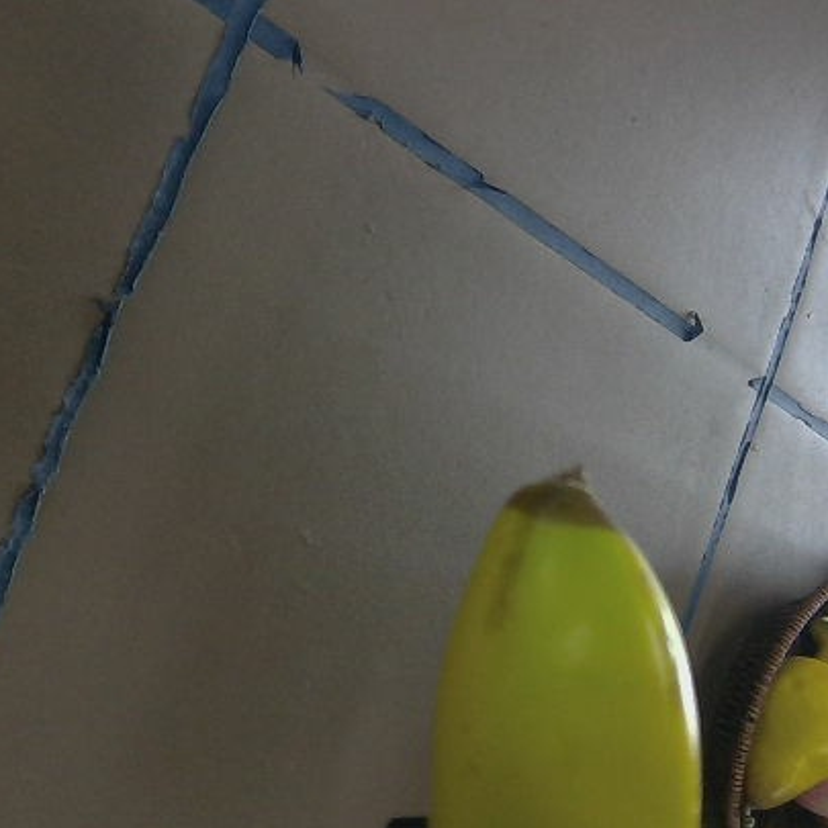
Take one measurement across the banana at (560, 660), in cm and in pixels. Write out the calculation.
Actual size ≈ 3.8 cm
Opposite edges: (446, 660), (685, 660)
Size in pixels = 685 - 446 = 239 px
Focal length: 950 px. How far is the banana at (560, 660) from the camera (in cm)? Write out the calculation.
Distance = focal length × actual size / size in pixels = 950 × 3.8 / 239 = 15.1 cm
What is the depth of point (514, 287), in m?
0.434
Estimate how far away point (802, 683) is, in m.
0.561
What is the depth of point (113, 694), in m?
0.333
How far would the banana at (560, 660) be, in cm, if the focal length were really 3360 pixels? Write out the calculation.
Distance = focal length × actual size / size in pixels = 3360 × 3.8 / 239 = 53.4 cm
